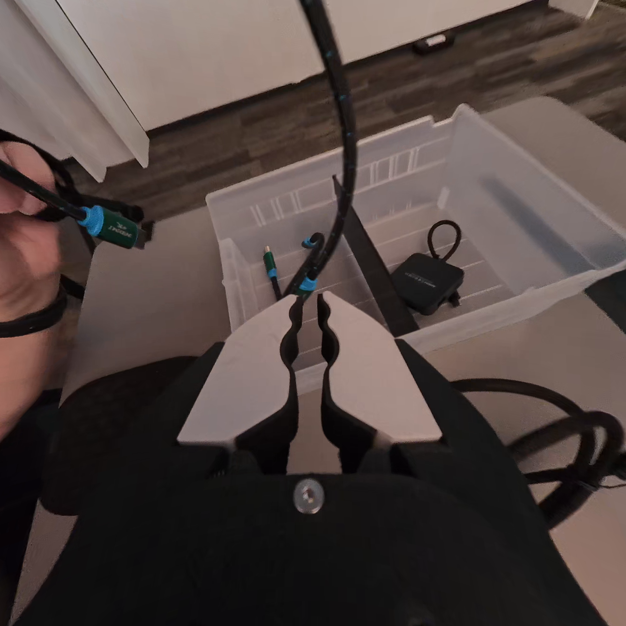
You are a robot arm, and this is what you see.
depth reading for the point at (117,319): 34.9 cm
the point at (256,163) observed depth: 174.3 cm
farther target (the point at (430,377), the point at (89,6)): The point at (89,6)
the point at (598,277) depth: 17.1 cm
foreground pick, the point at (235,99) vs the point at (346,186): The point at (346,186)
